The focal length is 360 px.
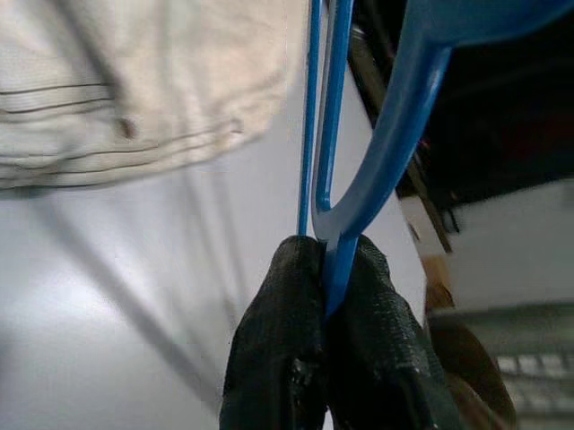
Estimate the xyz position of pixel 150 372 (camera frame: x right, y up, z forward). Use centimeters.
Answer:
(-6.1, -7.3, 16.4)

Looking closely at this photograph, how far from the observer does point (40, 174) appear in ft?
0.462

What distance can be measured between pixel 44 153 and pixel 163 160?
6.6 cm

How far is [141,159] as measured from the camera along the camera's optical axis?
0.179m

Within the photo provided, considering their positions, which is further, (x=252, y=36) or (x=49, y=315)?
(x=252, y=36)

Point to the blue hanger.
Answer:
[334,134]

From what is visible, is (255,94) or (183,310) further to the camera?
(255,94)

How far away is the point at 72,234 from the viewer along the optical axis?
0.150m

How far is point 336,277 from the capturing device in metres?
0.067

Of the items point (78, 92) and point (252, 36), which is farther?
point (252, 36)

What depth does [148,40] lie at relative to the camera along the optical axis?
0.658 ft

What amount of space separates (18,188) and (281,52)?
28.2 centimetres

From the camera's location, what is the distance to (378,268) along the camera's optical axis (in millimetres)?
74

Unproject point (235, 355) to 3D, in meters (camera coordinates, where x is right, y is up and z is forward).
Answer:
(-0.009, -0.025, 0.063)

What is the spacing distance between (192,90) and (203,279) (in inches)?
4.55

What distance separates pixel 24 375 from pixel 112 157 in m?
0.089

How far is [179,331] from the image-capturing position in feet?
0.608

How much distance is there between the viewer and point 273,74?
0.333 m
